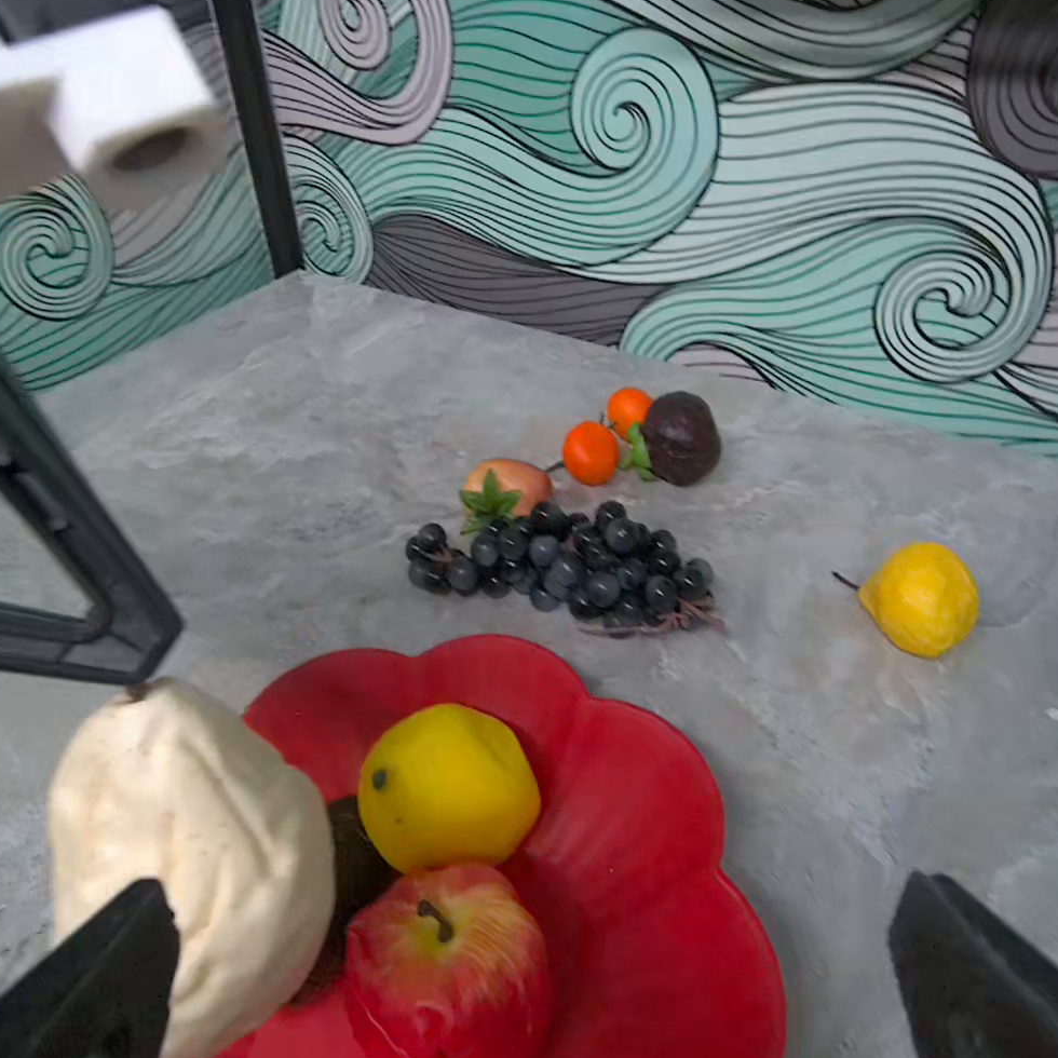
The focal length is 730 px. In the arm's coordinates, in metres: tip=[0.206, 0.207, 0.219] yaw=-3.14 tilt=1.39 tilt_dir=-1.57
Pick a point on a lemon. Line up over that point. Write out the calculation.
Lemon: pixel (449, 791)
Spot straight below the gripper: below the picture
Offset right in the picture: about -0.029 m
Offset up in the picture: about 0.108 m
Picture right, in the arm's axes = (cos(yaw), sin(yaw)) = (cos(-3.14), sin(-3.14)) = (-1.000, -0.002)
Picture up, in the arm's axes = (-sin(yaw), cos(yaw)) = (0.002, -1.000)
Move = offset right * picture right + offset up * picture up = -0.029 * (-1.000, -0.002) + 0.108 * (0.002, -1.000) = (0.029, -0.108) m
Target = tip + move = (0.206, 0.207) + (0.029, -0.108) = (0.235, 0.099) m
Distance to move = sqrt(0.029^2 + (-0.108)^2) = 0.112 m
Already lined up (within 0.02 m)? 0.112 >= 0.02, so no
